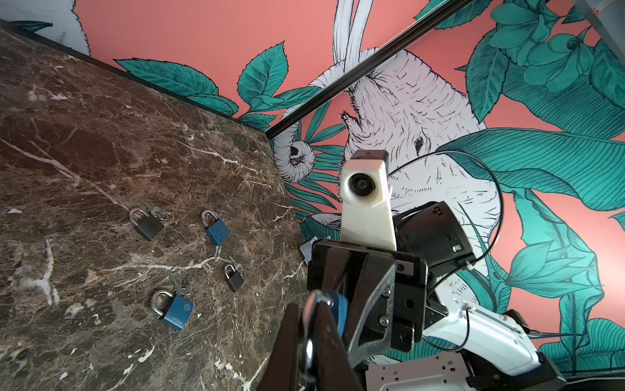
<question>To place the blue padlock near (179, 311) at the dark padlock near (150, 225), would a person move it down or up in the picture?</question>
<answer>Up</answer>
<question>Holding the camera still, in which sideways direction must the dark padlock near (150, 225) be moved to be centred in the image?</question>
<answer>Right</answer>
